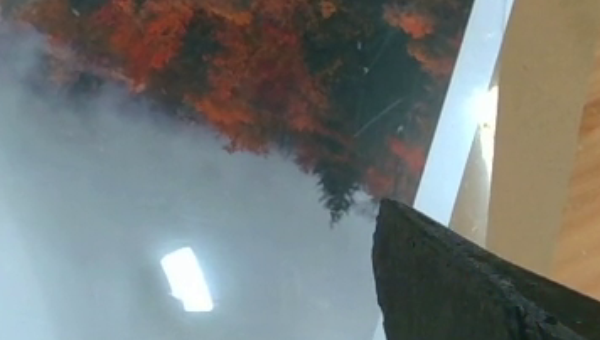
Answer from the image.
Input: what is distance of pixel (10,54) to the camera
a: 15.6 cm
b: 33.4 cm
c: 22.8 cm
Output: b: 33.4 cm
Input: How far does pixel (422,32) lie from the point of view of this shot?
a: 150.8 cm
b: 34.9 cm
c: 72.6 cm
Output: b: 34.9 cm
Input: What's the camera depth reading for pixel (460,4)?
a: 16.3 cm
b: 7.5 cm
c: 35.2 cm
d: 3.5 cm
Output: c: 35.2 cm
Input: Let me know the depth of pixel (344,160).
a: 16.4 cm
b: 33.8 cm
Output: b: 33.8 cm
Input: Checking: how far is pixel (152,120) from my camera right now?
a: 33.4 cm
b: 22.1 cm
c: 14.5 cm
d: 9.6 cm
Output: a: 33.4 cm
Input: So is pixel (366,10) further from the camera than 60 cm, would you say?
a: Yes
b: No
Output: b: No
Input: Give me the depth of pixel (159,100).
a: 118.2 cm
b: 221.9 cm
c: 63.0 cm
d: 33.5 cm
Output: d: 33.5 cm
